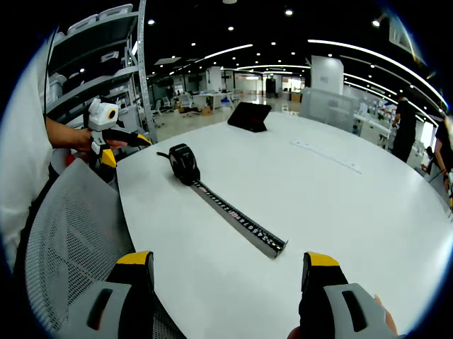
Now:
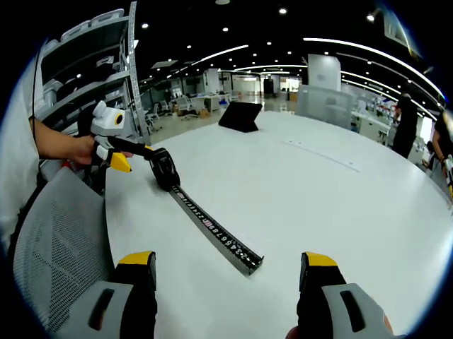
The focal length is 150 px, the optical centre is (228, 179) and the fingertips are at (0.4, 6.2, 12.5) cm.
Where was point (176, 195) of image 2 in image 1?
[198, 189]
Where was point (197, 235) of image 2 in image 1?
[223, 225]
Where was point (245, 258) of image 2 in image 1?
[271, 243]
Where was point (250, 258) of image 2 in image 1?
[275, 243]
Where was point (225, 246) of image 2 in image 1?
[253, 234]
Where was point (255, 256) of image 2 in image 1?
[279, 241]
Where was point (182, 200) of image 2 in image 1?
[206, 193]
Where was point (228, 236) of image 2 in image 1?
[254, 225]
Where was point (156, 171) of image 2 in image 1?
[176, 166]
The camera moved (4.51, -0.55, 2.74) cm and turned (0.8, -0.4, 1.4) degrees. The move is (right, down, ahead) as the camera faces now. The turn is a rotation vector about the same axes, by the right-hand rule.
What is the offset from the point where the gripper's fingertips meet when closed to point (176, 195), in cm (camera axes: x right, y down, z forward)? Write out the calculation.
Same point in image 1: (198, 189)
Lens distortion: too large to triangulate
Depth by eye ≈ 29.8 cm
Right of the camera ≈ -10.7 cm
Down from the camera ≈ 3.3 cm
From the fingertips = (right, down, depth) - fingertips = (-10.7, 3.3, 29.8) - (0.4, 6.2, 12.5) = (-11.1, -2.9, 17.3) cm
Between the fingers? no
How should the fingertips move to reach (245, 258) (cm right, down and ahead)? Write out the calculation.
Same point in image 1: (271, 243)
Lens distortion: too large to triangulate
Depth by eye ≈ 17.1 cm
Right of the camera ≈ 2.2 cm
Down from the camera ≈ 10.0 cm
From the fingertips = (right, down, depth) - fingertips = (2.2, 10.0, 17.1) - (0.4, 6.2, 12.5) = (1.8, 3.8, 4.6) cm
Between the fingers? no
